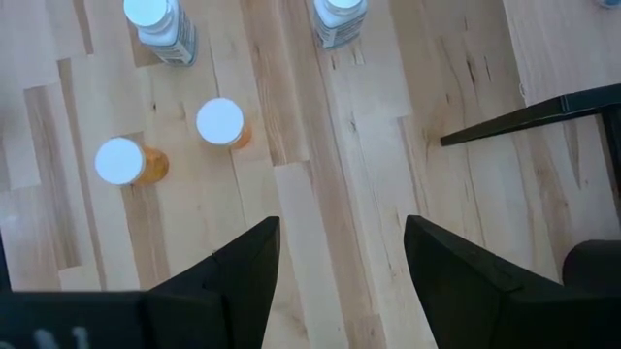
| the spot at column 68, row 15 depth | 36.4cm |
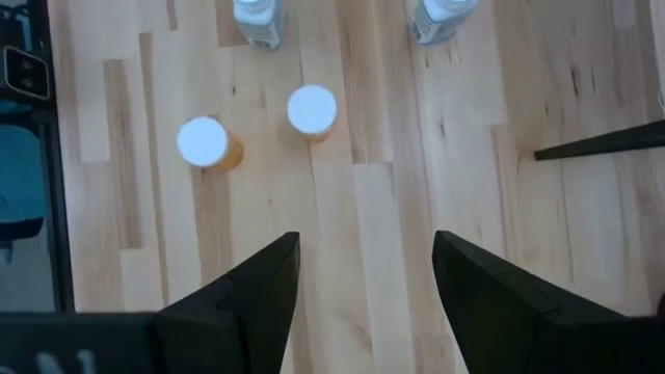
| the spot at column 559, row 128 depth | 37.1cm |
